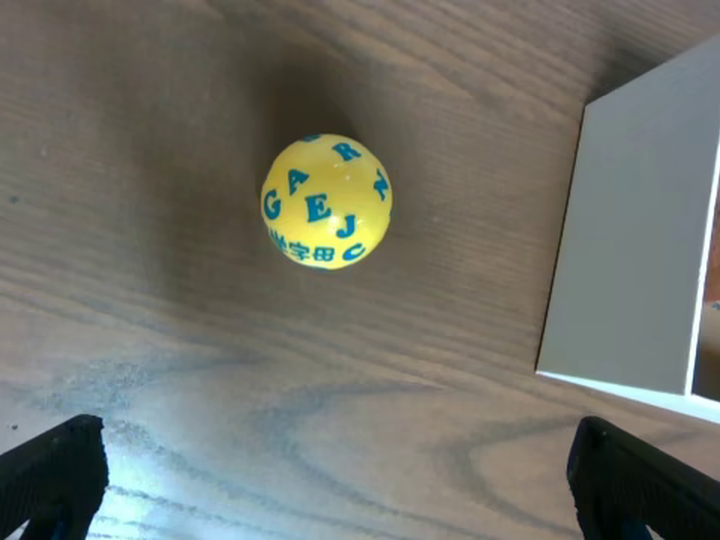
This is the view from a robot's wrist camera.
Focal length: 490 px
If I'm looking through this camera, how far away is point (215, 437)?
A: 50.7 cm
B: 25.1 cm
C: 102.1 cm
B: 25.1 cm
depth of point (329, 122)
A: 28.6 cm
B: 57.7 cm
A: 28.6 cm
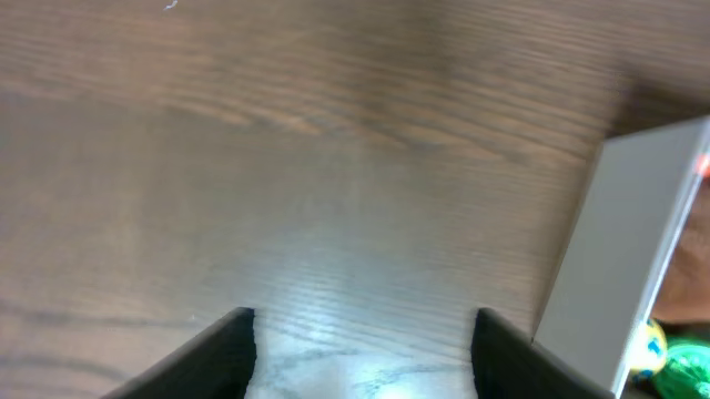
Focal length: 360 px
If I'm looking through this camera, how far away is point (209, 114)?
A: 10.4 cm
B: 31.4 cm
C: 6.0 cm
D: 18.1 cm
B: 31.4 cm
depth of point (517, 374)
A: 6.5 cm
B: 3.4 cm
A: 6.5 cm
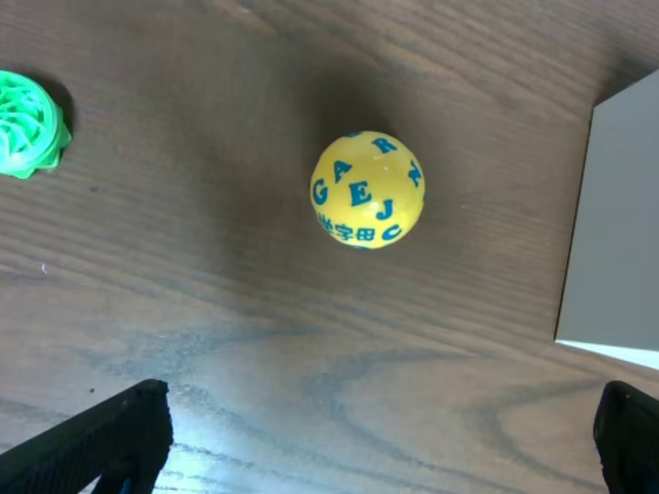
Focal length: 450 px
If I'm looking through this camera, how far away is point (172, 346)?
A: 55.9 cm
B: 26.4 cm
C: 12.4 cm
B: 26.4 cm
depth of point (481, 233)
A: 30.2 cm
B: 13.2 cm
C: 20.0 cm
D: 45.7 cm
A: 30.2 cm
